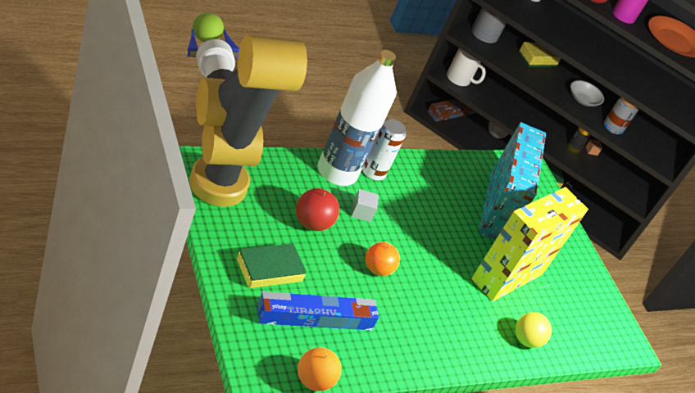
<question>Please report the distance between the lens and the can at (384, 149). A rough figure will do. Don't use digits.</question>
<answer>Two hundred six centimetres.</answer>
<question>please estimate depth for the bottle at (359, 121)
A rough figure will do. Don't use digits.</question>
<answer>One hundred ninety-seven centimetres.</answer>
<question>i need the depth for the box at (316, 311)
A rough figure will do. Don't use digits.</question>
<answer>One hundred seventy-eight centimetres.</answer>
